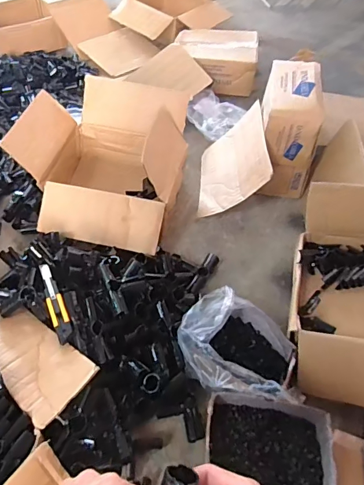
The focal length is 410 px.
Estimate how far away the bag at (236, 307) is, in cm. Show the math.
Edge pixels: (179, 345), (293, 345)
Physical size across the line of sight: about 22.8 cm
Size in pixels = 293 - 179 = 114 px
Depth = focal length * physical size / size in pixels = 410 * 22.8 / 114 = 82.0 cm
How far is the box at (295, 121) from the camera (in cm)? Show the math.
Edge pixels: (293, 60), (291, 198)
Physical size across the line of sight: about 41.2 cm
Size in pixels = sqrt((293 - 291)^2 + (198 - 60)^2) = 138 px
Depth = focal length * physical size / size in pixels = 410 * 41.2 / 138 = 122.4 cm
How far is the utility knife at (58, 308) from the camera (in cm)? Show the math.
Edge pixels: (42, 264), (68, 341)
Physical size across the line of sight: about 16.5 cm
Size in pixels = sqrt((68 - 42)^2 + (341 - 264)^2) = 81 px
Depth = focal length * physical size / size in pixels = 410 * 16.5 / 81 = 83.5 cm
